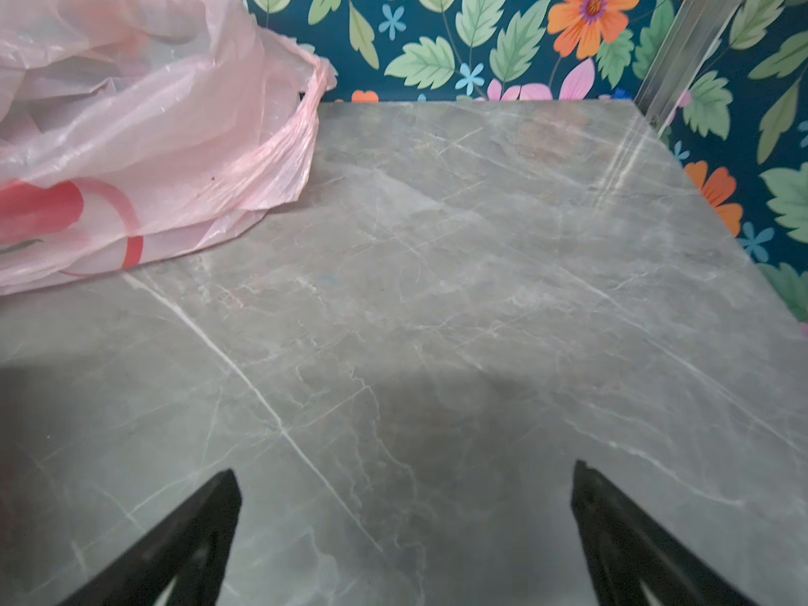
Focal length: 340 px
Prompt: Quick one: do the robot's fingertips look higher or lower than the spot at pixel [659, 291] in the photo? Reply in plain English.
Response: The robot's fingertips are lower in the photo.

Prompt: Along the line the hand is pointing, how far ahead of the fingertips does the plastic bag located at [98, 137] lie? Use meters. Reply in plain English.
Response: 0.125 m in the pointing direction.

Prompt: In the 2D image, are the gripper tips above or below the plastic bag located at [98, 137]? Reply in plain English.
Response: In the 2D image, the gripper tips are below the plastic bag located at [98, 137].

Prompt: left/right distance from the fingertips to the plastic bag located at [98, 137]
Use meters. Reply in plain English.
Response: Maybe 0.151 m left.

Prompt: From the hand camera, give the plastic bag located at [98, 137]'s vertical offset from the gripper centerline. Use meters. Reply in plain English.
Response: Offset is 0.076 m up.

